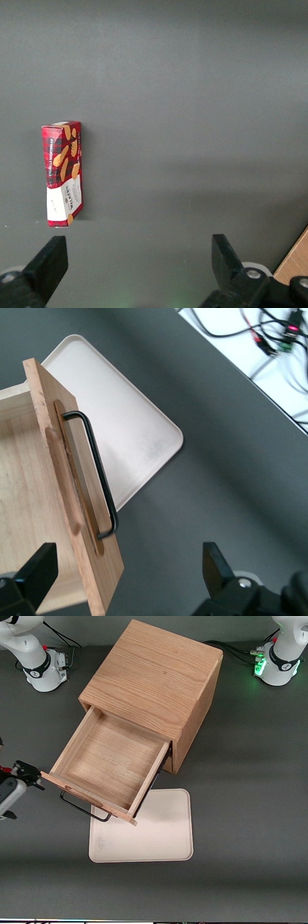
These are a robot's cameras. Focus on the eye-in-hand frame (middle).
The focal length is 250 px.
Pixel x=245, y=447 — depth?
~55.4 centimeters
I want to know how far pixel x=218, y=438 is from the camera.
~55.8 centimeters
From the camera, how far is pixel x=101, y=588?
~27.0 centimeters
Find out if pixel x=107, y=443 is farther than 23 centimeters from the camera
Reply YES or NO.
YES
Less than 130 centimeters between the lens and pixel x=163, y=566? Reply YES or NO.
YES
